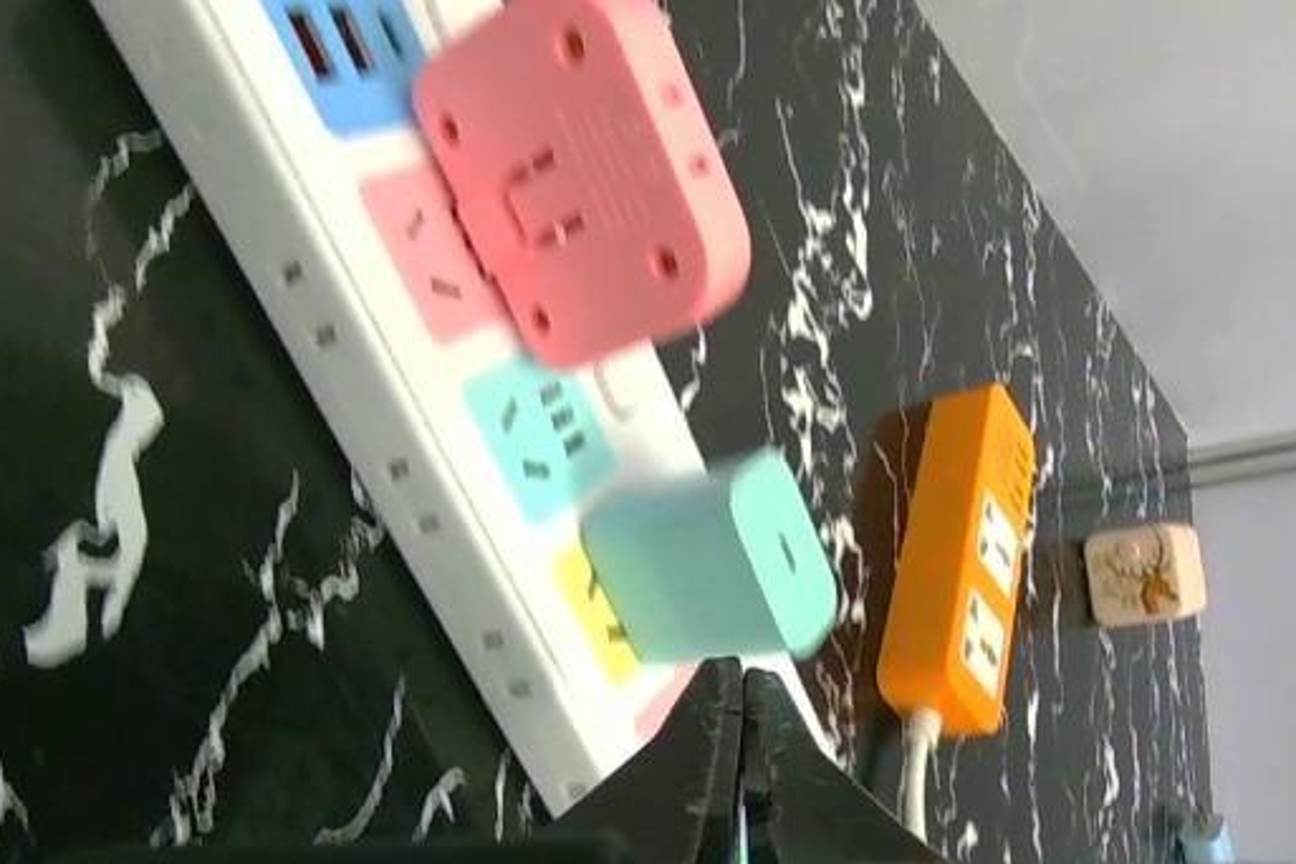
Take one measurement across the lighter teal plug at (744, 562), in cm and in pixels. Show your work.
Actual size ≈ 4.9 cm
Edges: (610, 600), (819, 542)
Size in the image = √((819 − 610)² + (600 − 542)²) = 217 px
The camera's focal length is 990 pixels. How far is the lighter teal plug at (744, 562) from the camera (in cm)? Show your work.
Depth = focal length × actual size ÷ size in the image = 990 × 4.9 ÷ 217 = 22.4 cm
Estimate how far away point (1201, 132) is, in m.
0.579
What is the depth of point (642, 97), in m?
0.169
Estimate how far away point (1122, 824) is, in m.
0.601
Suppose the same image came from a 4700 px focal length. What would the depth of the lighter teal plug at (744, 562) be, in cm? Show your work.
Depth = focal length × actual size ÷ size in the image = 4700 × 4.9 ÷ 217 = 106.1 cm
